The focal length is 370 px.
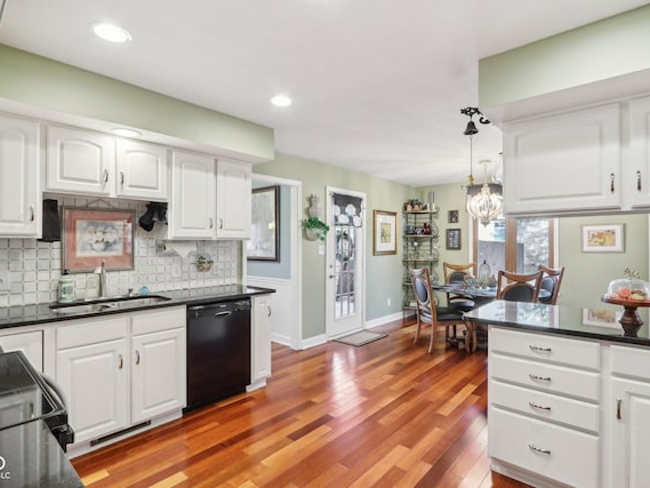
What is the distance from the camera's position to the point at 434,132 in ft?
11.7

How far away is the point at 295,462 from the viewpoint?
2245mm

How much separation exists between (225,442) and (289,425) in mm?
460

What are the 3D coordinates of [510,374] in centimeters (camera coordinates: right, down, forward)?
(102, 72, 207)

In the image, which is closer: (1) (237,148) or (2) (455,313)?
(1) (237,148)

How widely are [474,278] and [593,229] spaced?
1.63 metres

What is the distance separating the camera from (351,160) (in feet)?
15.8

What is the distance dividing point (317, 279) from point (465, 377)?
207 centimetres

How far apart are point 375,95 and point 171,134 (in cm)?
151

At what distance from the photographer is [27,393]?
3.62 ft

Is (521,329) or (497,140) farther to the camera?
(497,140)

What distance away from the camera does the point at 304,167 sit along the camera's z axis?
15.2ft

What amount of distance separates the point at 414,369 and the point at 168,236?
2.70 metres

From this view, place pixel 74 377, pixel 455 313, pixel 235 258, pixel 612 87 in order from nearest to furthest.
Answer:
pixel 612 87 < pixel 74 377 < pixel 235 258 < pixel 455 313

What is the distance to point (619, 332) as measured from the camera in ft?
6.04

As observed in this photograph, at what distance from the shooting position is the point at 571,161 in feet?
6.85

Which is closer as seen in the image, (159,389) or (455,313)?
(159,389)

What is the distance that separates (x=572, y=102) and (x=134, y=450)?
3295mm

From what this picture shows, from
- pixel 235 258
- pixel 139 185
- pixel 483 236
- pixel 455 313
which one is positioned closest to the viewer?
pixel 139 185

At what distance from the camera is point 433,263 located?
6.48 m

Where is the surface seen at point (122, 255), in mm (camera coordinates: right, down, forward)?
(-1600, 91, 2956)

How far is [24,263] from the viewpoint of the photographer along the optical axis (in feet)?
8.13

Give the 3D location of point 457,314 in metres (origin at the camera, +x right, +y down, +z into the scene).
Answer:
(1.63, 0.87, 4.61)
